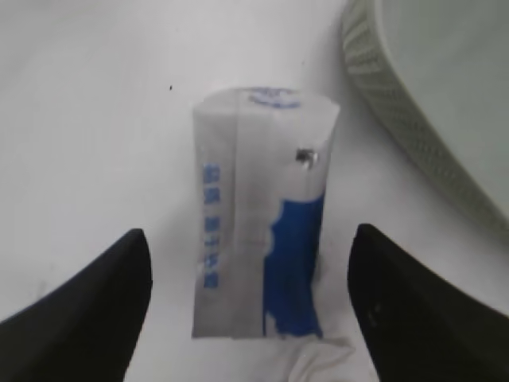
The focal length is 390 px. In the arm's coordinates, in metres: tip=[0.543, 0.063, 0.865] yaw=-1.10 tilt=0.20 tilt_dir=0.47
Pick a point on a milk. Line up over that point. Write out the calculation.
Milk: at (259, 214)
Where the gripper would land: (252, 258)
Gap right in the picture: about 0.001 m
Gap up in the picture: about 0.017 m
Picture right, in the arm's axes = (cos(yaw), sin(yaw)) = (cos(-1.10), sin(-1.10)) = (0.454, -0.891)
Picture up, in the arm's axes = (-sin(yaw), cos(yaw)) = (0.891, 0.454)
Move = gap right * picture right + gap up * picture up = 0.001 * (0.454, -0.891) + 0.017 * (0.891, 0.454) = (0.016, 0.007) m
New position = tip + move = (0.543, 0.063) + (0.016, 0.007) = (0.559, 0.070) m
Distance to move = sqrt(0.016^2 + 0.007^2) = 0.017 m
Lined up before the move (within 0.02 m)? 0.017 < 0.02, so yes
